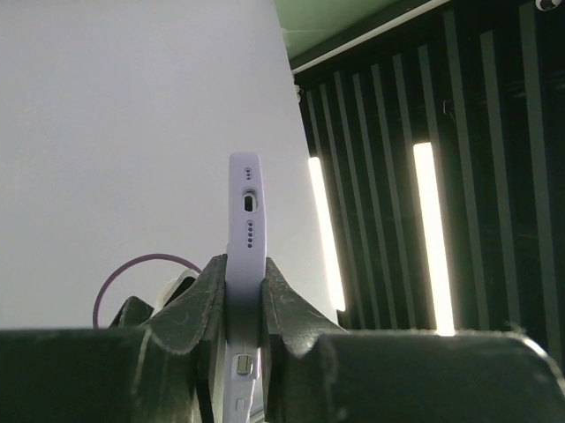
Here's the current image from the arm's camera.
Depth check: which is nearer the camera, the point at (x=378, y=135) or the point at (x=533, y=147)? The point at (x=533, y=147).
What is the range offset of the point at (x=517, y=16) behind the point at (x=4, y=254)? 0.97 m.
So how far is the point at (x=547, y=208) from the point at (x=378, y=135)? 0.99 m.
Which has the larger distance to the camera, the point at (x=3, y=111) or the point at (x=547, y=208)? The point at (x=547, y=208).
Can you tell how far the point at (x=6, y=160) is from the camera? 0.65 m.
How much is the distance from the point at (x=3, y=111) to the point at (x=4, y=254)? 0.26 m.
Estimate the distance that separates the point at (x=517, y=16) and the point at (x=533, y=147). 0.54 m.
